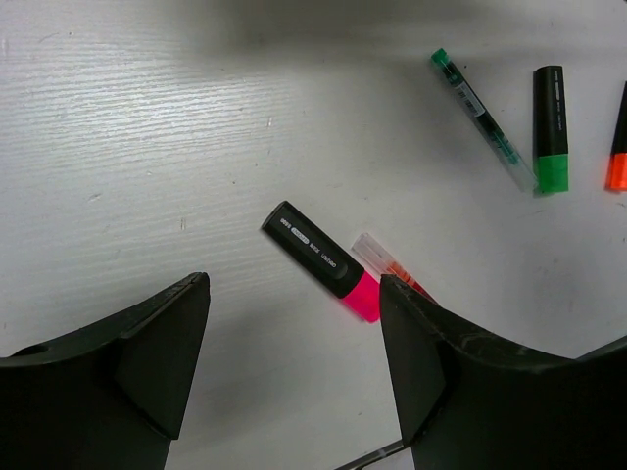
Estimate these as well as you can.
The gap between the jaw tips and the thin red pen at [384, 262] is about 5.7 inches.
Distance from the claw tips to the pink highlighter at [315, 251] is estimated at 3.9 inches.
